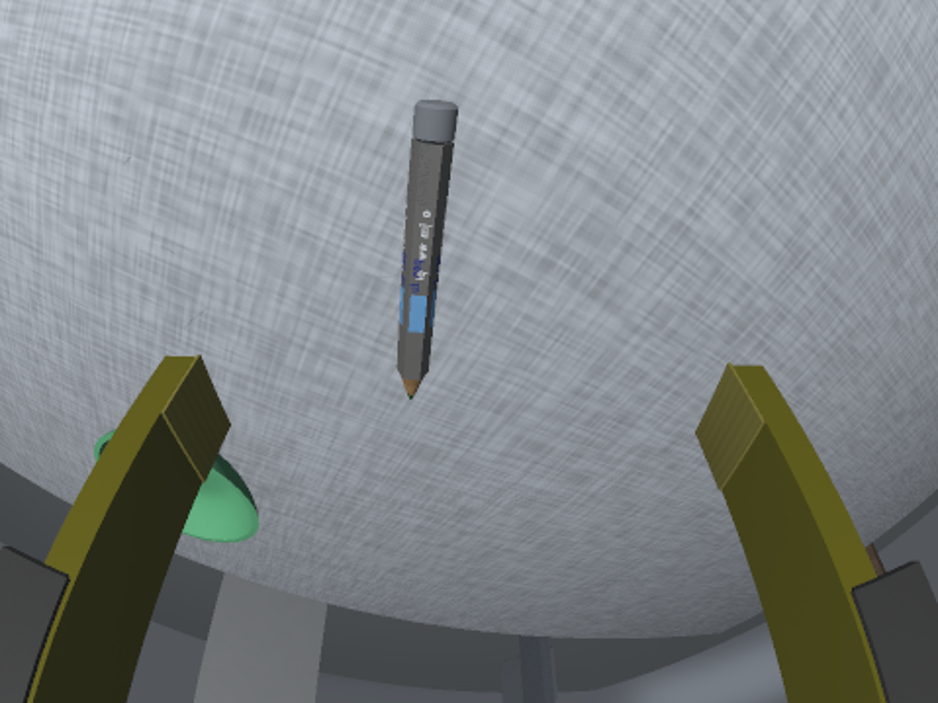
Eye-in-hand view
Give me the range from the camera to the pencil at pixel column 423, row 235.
Approximately 116 mm.
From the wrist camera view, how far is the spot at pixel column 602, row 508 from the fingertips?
Approximately 167 mm.
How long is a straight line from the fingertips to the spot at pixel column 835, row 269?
Approximately 152 mm.
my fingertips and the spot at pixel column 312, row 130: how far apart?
Approximately 80 mm.
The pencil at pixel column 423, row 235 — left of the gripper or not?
Yes.
